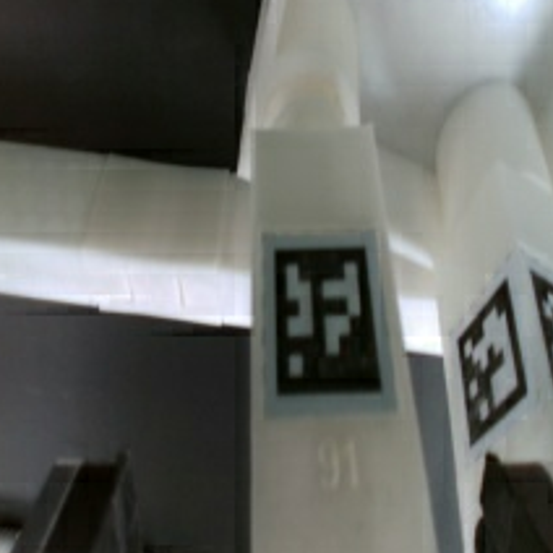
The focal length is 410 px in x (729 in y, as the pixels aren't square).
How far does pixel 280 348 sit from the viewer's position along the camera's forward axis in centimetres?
8.4

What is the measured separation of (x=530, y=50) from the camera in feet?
0.444

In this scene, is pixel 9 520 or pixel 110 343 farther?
pixel 9 520

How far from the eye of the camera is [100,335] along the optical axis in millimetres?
245

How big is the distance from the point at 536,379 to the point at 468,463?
2.2 centimetres

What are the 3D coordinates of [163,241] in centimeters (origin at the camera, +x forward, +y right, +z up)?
(16.5, -4.5, 0.8)

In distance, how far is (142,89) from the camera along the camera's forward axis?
16.1 centimetres

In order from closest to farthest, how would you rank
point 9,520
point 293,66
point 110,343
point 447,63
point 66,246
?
point 293,66 → point 447,63 → point 66,246 → point 110,343 → point 9,520

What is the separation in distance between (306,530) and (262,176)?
0.158 feet

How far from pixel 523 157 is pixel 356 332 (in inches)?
3.23

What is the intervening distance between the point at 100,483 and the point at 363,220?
0.204 ft

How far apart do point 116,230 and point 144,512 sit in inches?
9.56

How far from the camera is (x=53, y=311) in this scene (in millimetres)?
238

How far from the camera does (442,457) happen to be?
0.885 feet

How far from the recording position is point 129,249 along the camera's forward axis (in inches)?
6.44

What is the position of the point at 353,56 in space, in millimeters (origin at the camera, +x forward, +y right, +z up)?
(129, 24, 39)

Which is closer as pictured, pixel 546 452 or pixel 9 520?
pixel 546 452

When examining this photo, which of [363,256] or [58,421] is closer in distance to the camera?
[363,256]

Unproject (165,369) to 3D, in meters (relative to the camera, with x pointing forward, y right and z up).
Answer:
(0.255, -0.068, -0.032)

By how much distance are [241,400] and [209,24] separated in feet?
0.499

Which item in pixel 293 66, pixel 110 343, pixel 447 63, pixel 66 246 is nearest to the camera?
pixel 293 66

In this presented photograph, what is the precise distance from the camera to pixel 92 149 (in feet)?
0.586

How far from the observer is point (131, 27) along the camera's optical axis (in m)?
0.149
